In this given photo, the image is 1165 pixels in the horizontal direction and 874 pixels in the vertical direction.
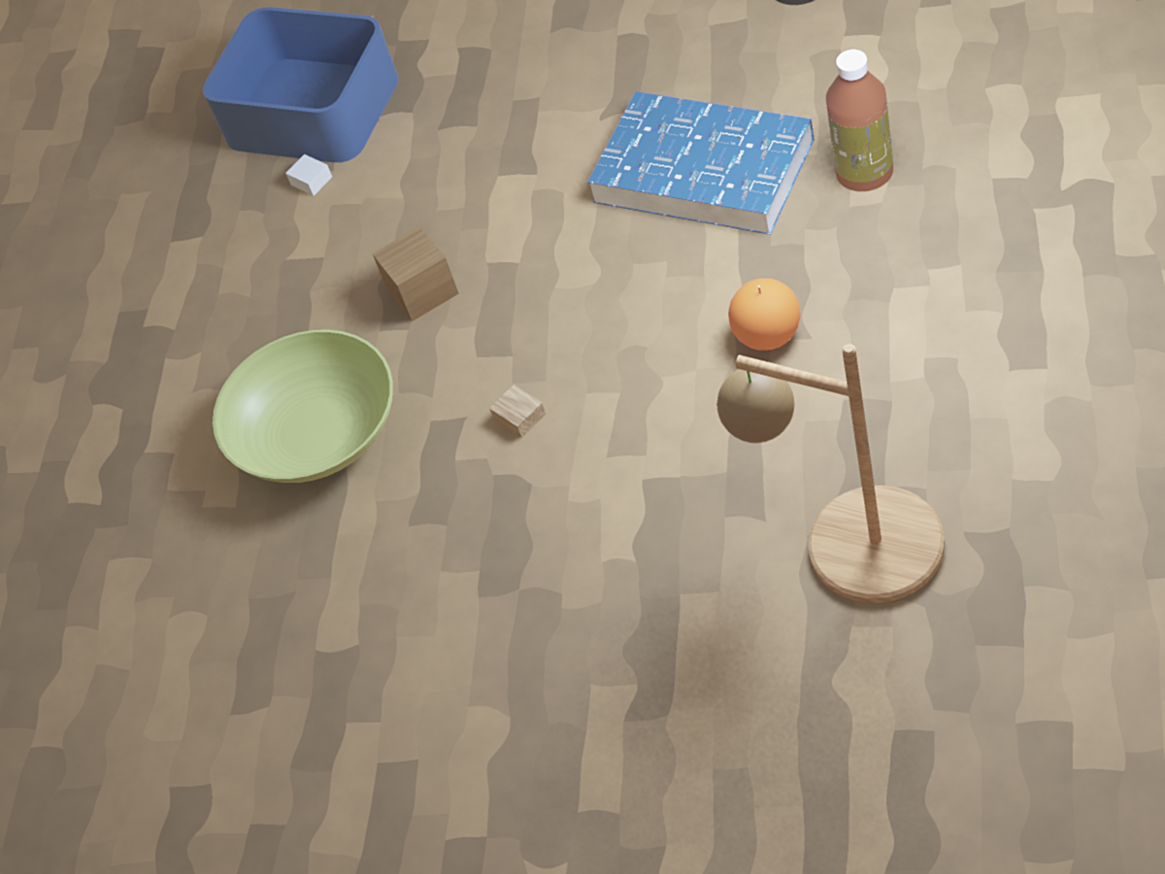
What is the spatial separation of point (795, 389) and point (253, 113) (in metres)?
0.740

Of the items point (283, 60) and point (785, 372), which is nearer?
point (785, 372)

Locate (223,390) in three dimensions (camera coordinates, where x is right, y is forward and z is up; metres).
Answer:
(-0.375, 2.114, 0.048)

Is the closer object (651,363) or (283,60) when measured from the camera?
(651,363)

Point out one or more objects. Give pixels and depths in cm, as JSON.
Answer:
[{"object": "block", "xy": [309, 175], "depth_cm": 232.7}, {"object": "bin", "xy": [304, 78], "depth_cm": 245.5}]

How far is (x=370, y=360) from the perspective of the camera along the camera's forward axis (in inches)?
83.49

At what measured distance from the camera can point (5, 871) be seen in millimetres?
1879

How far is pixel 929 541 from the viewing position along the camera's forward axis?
1882 mm

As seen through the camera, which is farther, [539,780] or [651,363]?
[651,363]

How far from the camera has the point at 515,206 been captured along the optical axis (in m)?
2.262

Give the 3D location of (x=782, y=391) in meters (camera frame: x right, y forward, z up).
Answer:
(0.174, 1.768, 0.039)

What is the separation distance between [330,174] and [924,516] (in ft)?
2.776

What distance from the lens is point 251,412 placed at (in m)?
2.133

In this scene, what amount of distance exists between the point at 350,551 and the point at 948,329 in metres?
0.641

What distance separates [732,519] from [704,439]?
102 millimetres

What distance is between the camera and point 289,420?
2.134 meters

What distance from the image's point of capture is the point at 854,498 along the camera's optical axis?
6.320 feet

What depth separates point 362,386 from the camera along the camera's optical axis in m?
2.130
